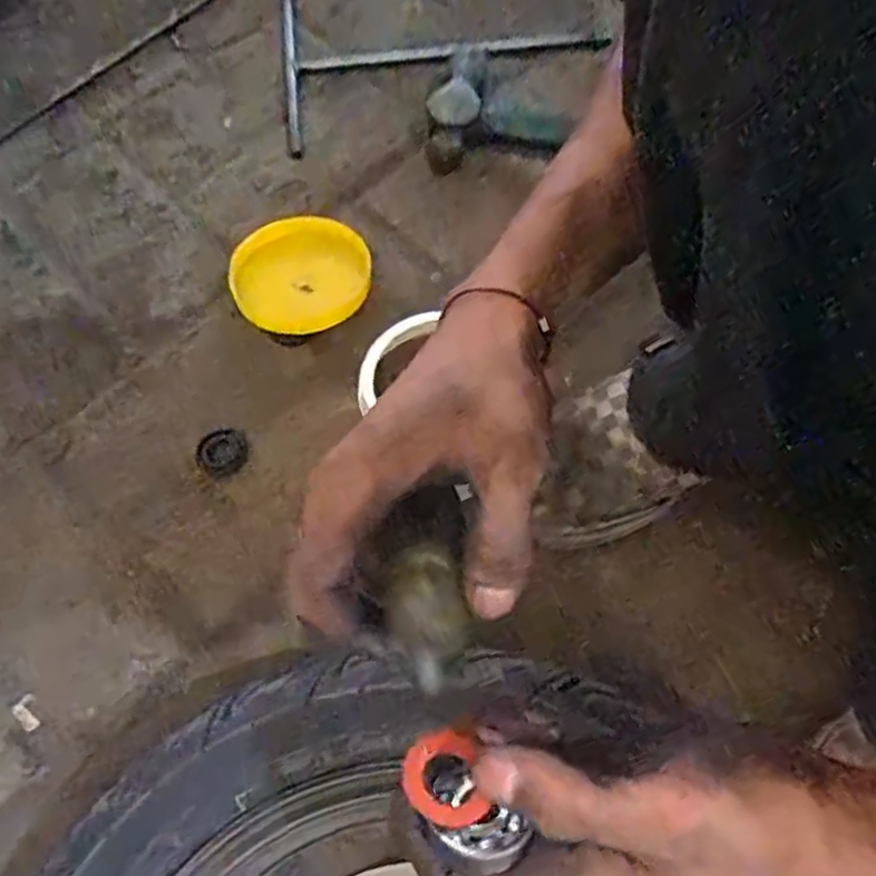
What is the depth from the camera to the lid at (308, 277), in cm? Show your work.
Edges: (227, 276), (373, 276)
Actual size across the line of sight ≈ 11.4 cm
Apparent size = 373 - 227 = 146 px
Focal length ≈ 760 px
Distance = focal length × actual size / apparent size = 760 × 11.4 / 146 = 59.3 cm
